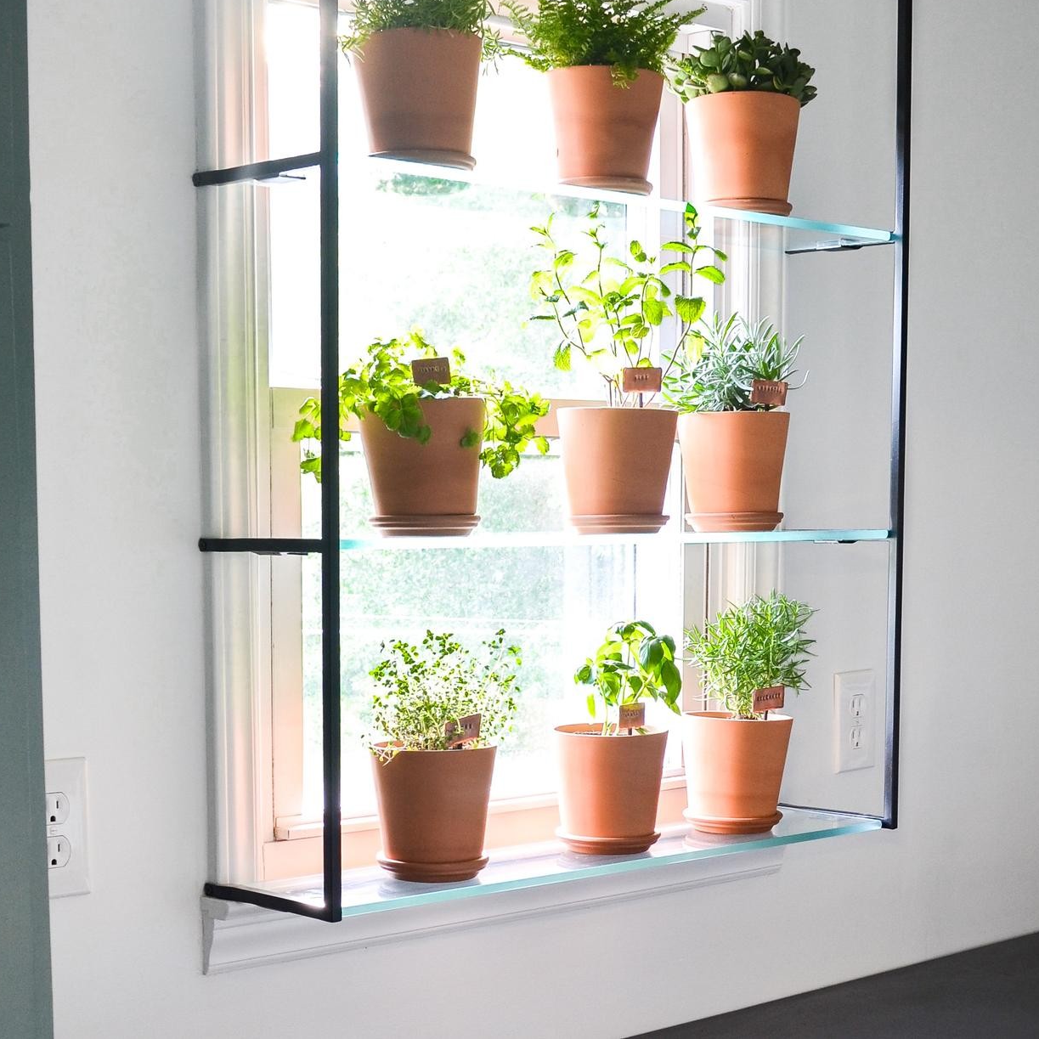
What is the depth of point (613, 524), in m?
1.761
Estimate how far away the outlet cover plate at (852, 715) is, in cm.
218.6
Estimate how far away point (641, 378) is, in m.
1.791
